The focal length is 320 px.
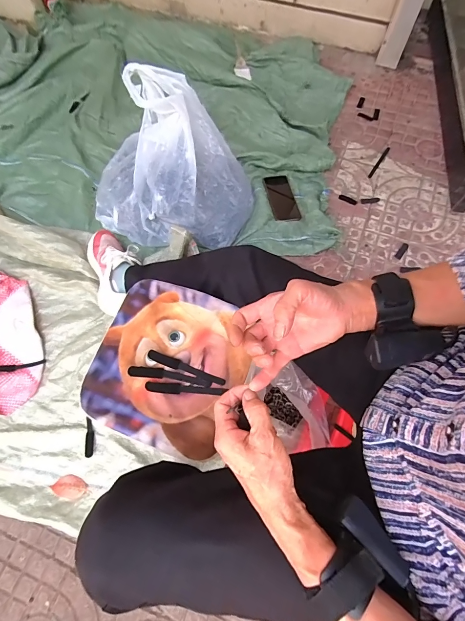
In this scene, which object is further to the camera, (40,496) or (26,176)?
(26,176)

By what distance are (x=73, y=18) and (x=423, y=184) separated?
141.8cm

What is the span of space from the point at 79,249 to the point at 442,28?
1330mm

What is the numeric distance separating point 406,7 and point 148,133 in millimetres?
1020

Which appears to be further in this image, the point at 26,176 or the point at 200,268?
the point at 26,176

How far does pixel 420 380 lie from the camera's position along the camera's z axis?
33.3 centimetres

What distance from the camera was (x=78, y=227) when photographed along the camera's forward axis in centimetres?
93.2

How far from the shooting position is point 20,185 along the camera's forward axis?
995 mm

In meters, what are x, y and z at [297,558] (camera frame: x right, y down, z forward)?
(0.054, 0.205, 0.267)

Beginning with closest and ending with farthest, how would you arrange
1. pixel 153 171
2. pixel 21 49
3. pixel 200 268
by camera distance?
pixel 200 268 < pixel 153 171 < pixel 21 49

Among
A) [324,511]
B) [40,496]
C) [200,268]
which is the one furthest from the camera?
[40,496]

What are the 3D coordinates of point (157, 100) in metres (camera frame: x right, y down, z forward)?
(-0.195, -0.540, 0.830)

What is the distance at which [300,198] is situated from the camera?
3.162 feet

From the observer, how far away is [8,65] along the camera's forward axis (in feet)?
3.71

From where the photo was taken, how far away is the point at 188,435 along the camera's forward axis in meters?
0.50

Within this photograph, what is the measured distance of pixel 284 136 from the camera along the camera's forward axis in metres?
1.03

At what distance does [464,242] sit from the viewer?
3.024 feet

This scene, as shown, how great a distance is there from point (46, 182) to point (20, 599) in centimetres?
104.8

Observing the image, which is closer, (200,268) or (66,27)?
(200,268)

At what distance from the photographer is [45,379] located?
30.65 inches

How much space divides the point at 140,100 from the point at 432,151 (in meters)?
0.93

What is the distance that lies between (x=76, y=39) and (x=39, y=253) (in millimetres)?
935

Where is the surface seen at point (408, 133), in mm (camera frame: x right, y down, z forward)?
(603, -606, 1102)
